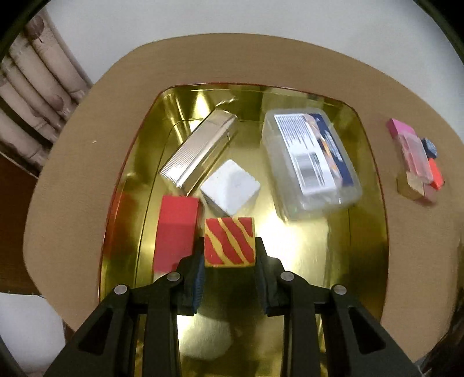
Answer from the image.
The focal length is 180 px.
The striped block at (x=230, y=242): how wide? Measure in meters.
about 0.028 m
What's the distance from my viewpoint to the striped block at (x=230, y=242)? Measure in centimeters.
about 9.9 cm
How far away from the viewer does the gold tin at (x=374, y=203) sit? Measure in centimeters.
about 10.7 cm
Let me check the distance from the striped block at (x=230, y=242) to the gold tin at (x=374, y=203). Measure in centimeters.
about 11.5 cm
